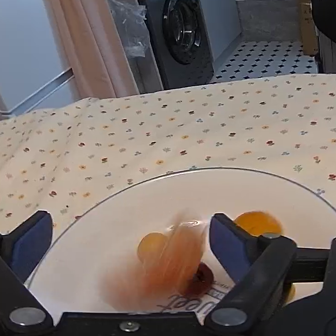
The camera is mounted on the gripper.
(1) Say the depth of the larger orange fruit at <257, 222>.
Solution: 21.1 centimetres
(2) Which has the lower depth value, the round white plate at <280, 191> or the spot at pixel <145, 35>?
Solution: the round white plate at <280, 191>
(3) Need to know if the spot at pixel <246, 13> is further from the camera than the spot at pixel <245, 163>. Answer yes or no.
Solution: yes
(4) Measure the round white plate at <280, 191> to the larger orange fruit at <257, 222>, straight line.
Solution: 3.5 centimetres
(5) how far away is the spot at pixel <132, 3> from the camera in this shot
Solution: 146.5 centimetres
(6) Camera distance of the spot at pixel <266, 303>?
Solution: 6.6 centimetres
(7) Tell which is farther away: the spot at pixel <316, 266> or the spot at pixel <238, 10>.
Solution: the spot at pixel <238, 10>
